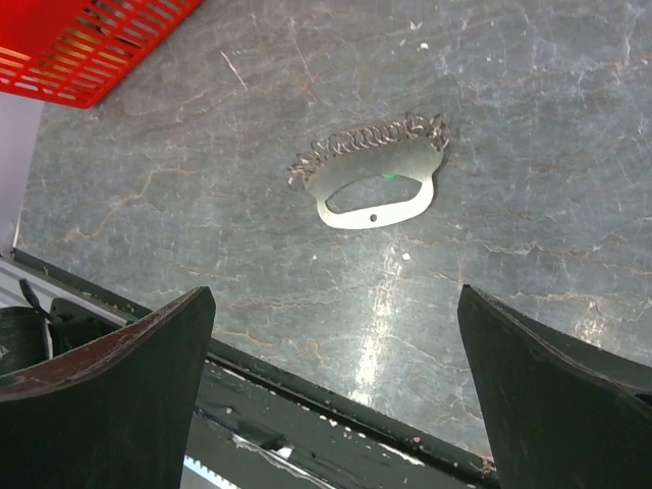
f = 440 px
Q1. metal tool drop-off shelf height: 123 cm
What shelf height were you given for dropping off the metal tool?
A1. The drop-off shelf height is 123 cm.

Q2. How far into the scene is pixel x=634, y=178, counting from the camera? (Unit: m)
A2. Approx. 0.332 m

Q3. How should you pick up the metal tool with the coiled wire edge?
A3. Grip it by the smooth handle bar beside the oval opening, keeping clear of the wire coils.

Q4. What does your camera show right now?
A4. Two dark gripper fingers point toward a flat metal hand tool with wire coils along one edge, lying on a grey, marble-patterned surface with a red slotted container in the corner.

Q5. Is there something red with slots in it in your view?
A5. Yes, there is.

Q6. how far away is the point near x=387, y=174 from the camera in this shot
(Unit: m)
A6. Approx. 0.426 m

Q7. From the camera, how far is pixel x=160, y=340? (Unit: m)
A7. Approx. 0.106 m

